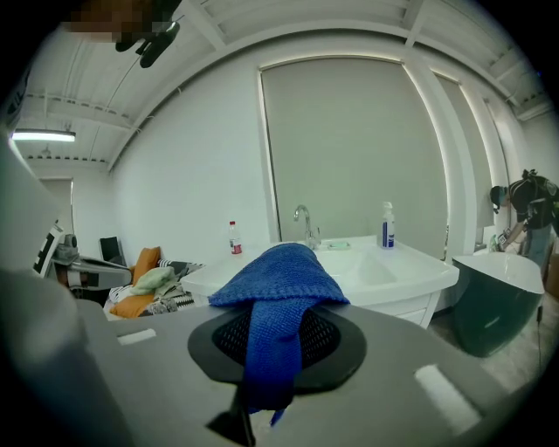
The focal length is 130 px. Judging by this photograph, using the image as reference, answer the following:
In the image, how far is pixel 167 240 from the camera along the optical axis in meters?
1.15

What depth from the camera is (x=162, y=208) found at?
44.14 inches

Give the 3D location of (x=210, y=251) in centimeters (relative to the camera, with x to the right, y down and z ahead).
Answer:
(-57.7, 21.0, 100.1)

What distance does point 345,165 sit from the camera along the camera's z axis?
0.84 m

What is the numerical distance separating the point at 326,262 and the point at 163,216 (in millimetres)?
1570

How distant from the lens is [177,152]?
3.294 ft

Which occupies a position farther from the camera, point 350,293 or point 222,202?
point 222,202

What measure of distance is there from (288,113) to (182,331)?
50.58 inches

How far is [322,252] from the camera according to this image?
0.65 meters

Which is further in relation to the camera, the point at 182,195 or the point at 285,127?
the point at 182,195

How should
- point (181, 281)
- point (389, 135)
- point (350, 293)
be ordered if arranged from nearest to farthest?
point (350, 293) → point (181, 281) → point (389, 135)

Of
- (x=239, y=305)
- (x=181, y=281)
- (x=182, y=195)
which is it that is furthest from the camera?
(x=182, y=195)

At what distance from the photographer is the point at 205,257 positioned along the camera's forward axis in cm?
102.1

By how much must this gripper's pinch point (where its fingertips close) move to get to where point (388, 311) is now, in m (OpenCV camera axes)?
(0.345, 0.215, 0.191)

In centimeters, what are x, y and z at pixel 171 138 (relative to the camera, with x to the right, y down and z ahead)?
(-116.5, -93.9, 101.9)

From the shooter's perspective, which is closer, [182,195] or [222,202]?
[222,202]

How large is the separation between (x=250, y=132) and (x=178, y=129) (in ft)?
3.03

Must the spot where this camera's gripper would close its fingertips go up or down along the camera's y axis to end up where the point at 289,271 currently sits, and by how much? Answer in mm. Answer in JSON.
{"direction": "up", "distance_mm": 21}

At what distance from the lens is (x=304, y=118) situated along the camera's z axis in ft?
2.81

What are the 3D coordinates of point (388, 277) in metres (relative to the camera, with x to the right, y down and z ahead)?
(0.350, 0.167, 0.339)

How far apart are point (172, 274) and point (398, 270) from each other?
145.1 centimetres

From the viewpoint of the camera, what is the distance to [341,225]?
905 millimetres

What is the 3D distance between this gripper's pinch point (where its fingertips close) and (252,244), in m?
0.81

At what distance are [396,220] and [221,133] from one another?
1.50m

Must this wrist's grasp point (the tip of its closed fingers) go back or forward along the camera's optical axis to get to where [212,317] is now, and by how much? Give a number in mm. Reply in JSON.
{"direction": "back", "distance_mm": 47}

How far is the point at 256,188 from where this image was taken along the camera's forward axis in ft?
2.77

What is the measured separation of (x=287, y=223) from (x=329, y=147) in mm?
651
